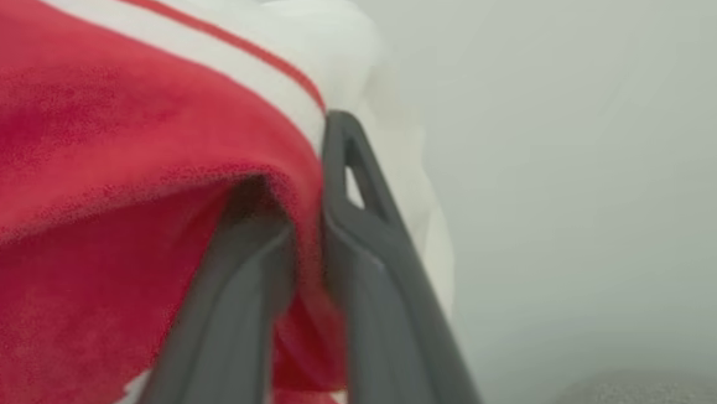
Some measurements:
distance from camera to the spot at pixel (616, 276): 54.3 cm.
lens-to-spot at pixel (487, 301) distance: 59.6 cm.
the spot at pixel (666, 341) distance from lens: 56.1 cm.
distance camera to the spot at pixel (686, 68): 44.4 cm.
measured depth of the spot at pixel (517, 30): 46.2 cm.
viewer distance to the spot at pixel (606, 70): 46.0 cm.
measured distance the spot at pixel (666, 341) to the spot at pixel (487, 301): 14.4 cm.
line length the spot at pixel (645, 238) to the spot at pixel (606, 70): 14.3 cm.
